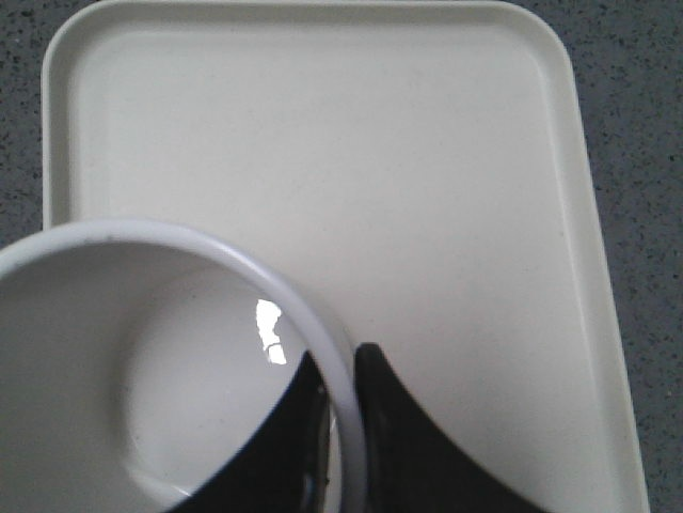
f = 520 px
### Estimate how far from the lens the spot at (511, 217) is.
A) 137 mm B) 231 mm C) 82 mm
B) 231 mm

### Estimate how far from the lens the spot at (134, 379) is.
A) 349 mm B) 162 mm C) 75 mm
B) 162 mm

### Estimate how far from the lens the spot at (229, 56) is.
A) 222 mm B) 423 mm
A) 222 mm

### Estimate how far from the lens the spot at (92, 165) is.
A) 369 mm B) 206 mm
B) 206 mm

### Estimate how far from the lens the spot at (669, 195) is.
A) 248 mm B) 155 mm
A) 248 mm

